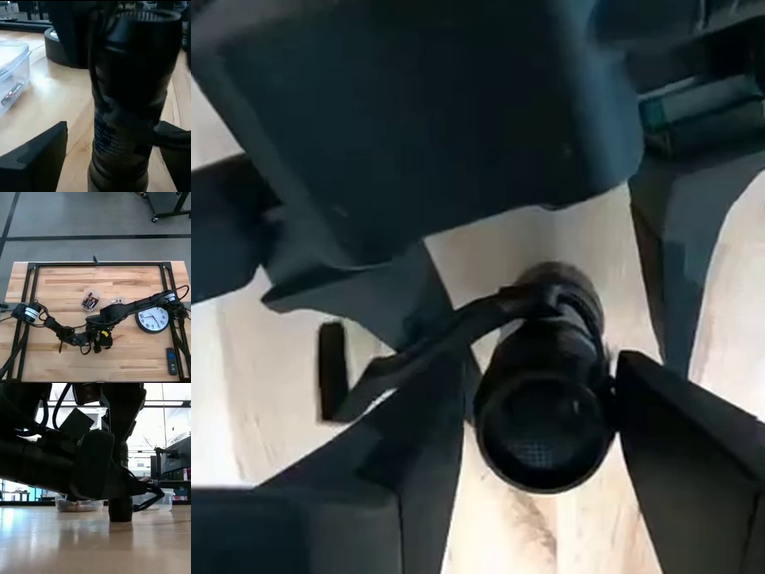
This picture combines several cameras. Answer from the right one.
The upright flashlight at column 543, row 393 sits 13 mm from the gripper's fingertips.
